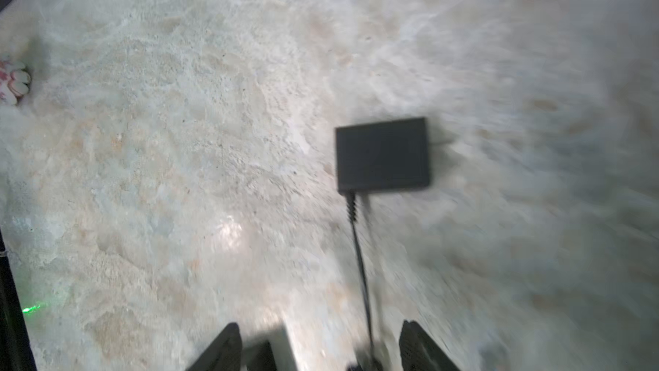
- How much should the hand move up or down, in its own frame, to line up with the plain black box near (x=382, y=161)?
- up 4.3 centimetres
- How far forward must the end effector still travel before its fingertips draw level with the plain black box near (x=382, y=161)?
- 6.0 centimetres
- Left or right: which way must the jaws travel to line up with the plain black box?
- right
